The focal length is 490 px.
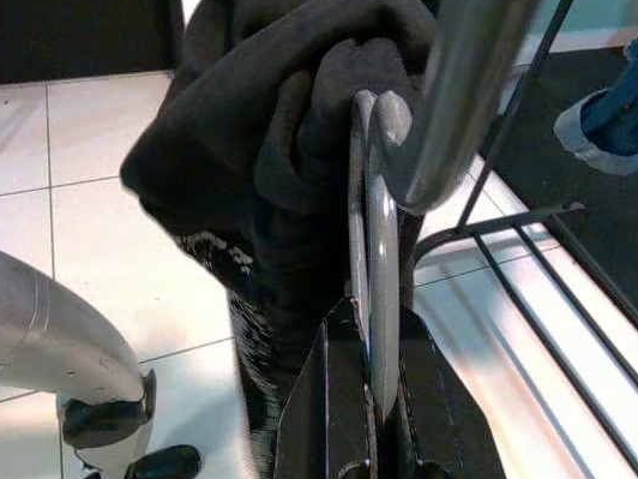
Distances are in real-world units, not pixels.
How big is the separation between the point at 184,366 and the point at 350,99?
0.868 meters

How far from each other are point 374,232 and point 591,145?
1.788 feet

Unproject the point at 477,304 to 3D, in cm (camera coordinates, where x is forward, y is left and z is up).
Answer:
(105.5, -34.5, -14.1)

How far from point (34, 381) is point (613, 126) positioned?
0.605 metres

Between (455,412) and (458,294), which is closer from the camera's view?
(455,412)

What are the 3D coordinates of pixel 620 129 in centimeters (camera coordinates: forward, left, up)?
(51.0, -31.9, 11.7)

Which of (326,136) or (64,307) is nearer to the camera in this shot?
(326,136)

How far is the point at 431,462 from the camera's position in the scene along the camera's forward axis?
6.3cm

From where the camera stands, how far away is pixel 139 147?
0.613ft

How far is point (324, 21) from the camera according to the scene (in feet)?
0.398

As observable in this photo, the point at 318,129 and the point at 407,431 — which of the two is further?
the point at 318,129

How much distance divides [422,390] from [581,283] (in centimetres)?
120.9

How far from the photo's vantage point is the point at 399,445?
69mm

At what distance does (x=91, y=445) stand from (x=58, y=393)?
10.0cm

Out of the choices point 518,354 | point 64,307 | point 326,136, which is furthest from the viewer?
point 518,354

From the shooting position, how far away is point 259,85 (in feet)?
0.419

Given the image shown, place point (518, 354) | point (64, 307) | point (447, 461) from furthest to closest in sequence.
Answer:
1. point (518, 354)
2. point (64, 307)
3. point (447, 461)

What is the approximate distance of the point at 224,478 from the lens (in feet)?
2.554

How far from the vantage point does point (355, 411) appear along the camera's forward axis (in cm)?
6.8

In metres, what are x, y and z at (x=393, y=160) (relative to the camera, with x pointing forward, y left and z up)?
(0.068, -0.010, 0.011)

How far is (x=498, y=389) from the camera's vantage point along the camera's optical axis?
0.921m

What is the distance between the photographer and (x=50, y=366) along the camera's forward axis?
1.322ft
